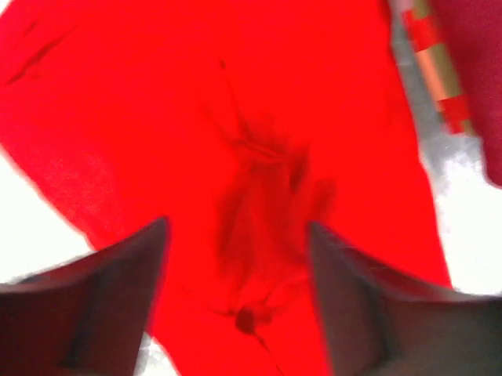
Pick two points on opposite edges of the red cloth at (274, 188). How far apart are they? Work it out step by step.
True size ≈ 25.8 cm
Endpoints: (39, 188), (429, 188)
Size in pixels = 429 - 39 = 390 px
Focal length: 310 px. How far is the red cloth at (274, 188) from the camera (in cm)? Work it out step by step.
Depth = focal length * true size / size in pixels = 310 * 25.8 / 390 = 20.5 cm
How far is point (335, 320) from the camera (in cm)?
11.2
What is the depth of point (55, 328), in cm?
6.9
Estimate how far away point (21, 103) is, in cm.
18.9
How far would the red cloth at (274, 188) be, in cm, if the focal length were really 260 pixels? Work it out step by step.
Depth = focal length * true size / size in pixels = 260 * 25.8 / 390 = 17.2 cm
